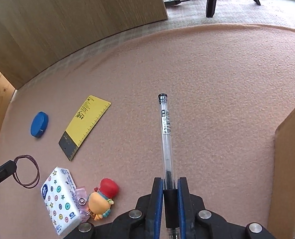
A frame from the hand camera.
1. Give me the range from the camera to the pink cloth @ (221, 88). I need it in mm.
Roughly 173mm.
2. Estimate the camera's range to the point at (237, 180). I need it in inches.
Roughly 5.0in.
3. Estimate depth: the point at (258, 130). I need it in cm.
13.8cm, roughly.
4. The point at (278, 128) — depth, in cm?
The camera is 11.8cm from the point at (278, 128).
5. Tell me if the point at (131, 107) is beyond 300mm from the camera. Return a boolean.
False
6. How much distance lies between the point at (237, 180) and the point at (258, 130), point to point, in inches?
Straight line: 2.2in.
